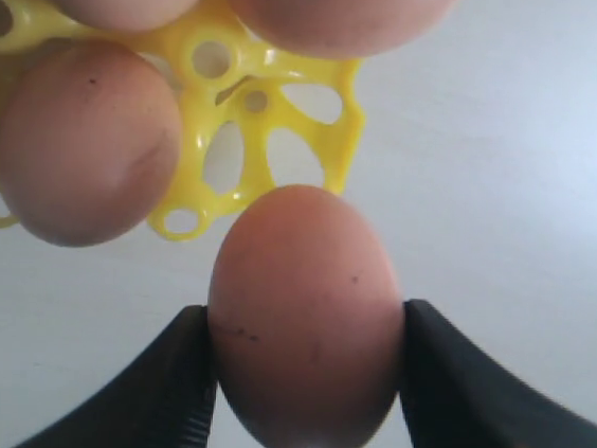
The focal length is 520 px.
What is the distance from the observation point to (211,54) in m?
0.128

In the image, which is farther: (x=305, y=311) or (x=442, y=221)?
(x=442, y=221)

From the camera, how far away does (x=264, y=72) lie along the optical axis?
146mm

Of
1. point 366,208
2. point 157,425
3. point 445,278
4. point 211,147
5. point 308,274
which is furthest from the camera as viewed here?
point 445,278

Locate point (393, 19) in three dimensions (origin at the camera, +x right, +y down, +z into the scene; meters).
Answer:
(0.020, -0.044, 0.110)

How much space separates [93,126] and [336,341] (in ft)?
0.227

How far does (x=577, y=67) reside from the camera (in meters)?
0.205

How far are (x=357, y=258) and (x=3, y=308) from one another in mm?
163

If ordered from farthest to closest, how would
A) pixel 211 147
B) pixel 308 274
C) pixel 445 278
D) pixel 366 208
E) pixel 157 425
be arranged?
pixel 445 278, pixel 366 208, pixel 211 147, pixel 308 274, pixel 157 425

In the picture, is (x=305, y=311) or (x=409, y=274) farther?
(x=409, y=274)

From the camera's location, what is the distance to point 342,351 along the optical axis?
0.098 meters

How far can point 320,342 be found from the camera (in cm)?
9.8

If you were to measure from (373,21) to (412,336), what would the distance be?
6.6cm

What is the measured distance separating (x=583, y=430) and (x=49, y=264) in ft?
0.608

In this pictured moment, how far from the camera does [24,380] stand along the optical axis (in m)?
0.223

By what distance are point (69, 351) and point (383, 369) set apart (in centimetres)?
16.4

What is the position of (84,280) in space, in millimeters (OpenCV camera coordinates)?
(-84, 22, 206)

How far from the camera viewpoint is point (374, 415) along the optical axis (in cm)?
10.4

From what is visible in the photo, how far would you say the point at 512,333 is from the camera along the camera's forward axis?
0.273 meters

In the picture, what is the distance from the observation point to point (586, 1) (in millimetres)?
193

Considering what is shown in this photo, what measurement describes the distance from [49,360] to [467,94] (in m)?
0.200

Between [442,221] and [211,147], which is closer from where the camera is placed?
[211,147]

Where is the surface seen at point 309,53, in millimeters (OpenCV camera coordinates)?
(3, -40, 121)
